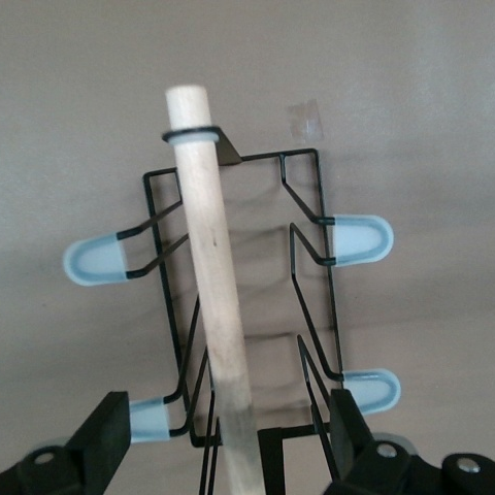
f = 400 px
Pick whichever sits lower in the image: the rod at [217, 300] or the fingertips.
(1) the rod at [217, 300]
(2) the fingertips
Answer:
(2) the fingertips
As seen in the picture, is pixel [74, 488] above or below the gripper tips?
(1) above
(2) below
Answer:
(2) below
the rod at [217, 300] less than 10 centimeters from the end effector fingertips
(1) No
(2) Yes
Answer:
(2) Yes
